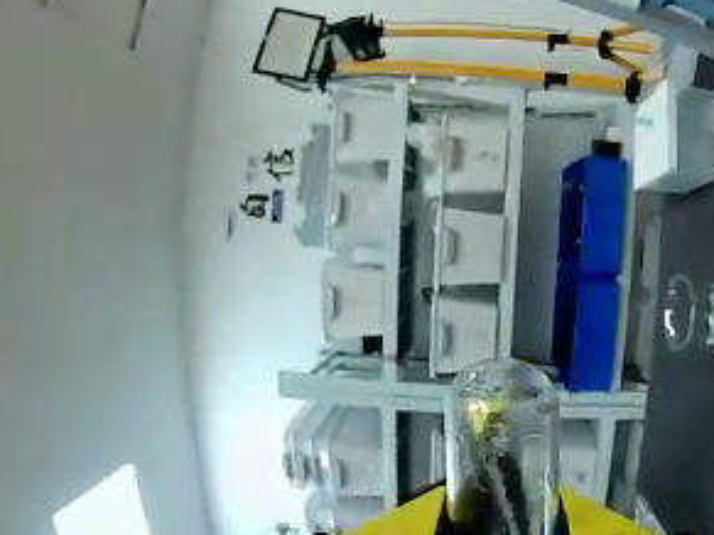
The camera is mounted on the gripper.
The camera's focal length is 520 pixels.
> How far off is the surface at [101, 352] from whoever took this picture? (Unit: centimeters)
Somewhere near 213.9 centimeters.
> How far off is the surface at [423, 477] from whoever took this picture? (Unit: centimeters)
Somewhere near 237.8 centimeters.
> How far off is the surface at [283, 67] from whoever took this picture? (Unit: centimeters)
Somewhere near 168.1 centimeters.
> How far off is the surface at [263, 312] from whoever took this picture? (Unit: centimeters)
Somewhere near 262.9 centimeters.
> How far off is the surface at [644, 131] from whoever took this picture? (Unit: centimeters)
Somewhere near 52.3 centimeters.
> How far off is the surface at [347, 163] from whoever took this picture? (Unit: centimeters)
Somewhere near 194.7 centimeters.
